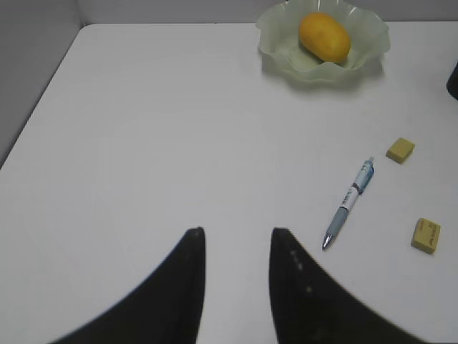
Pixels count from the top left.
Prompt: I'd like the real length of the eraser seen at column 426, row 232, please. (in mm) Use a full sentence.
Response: The length of the eraser seen at column 426, row 232 is about 34 mm.

